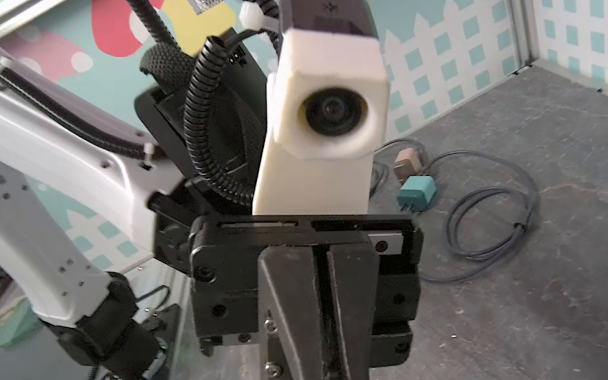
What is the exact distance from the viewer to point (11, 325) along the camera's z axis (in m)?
0.94

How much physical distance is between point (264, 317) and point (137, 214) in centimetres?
15.7

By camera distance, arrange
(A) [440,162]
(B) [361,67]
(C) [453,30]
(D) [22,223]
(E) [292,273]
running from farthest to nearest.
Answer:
(C) [453,30] → (A) [440,162] → (D) [22,223] → (E) [292,273] → (B) [361,67]

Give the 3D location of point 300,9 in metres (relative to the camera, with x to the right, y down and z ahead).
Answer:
(0.000, -0.050, 0.128)

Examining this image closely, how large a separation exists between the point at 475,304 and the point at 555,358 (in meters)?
0.09

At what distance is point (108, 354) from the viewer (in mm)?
525

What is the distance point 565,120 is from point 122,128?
544 mm

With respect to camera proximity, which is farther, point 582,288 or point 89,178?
point 582,288

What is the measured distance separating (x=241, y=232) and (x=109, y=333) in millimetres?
430

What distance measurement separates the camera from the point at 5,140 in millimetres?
306

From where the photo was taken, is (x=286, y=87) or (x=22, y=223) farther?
(x=22, y=223)

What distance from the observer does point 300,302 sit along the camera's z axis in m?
0.14

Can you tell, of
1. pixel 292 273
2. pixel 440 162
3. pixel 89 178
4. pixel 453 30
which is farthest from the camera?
pixel 453 30

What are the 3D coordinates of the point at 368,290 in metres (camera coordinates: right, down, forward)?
(0.024, 0.035, 0.143)

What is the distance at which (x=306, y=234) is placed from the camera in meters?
0.17

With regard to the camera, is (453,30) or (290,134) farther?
(453,30)

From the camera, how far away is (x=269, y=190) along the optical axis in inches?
6.96

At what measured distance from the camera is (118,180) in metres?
0.29

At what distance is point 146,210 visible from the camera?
0.28 m

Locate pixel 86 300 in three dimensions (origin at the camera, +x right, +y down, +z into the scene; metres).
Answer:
(-0.240, 0.120, 0.494)

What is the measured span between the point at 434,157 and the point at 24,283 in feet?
1.76

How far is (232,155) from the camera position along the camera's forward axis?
22.7cm

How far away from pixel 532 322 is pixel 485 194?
198 mm
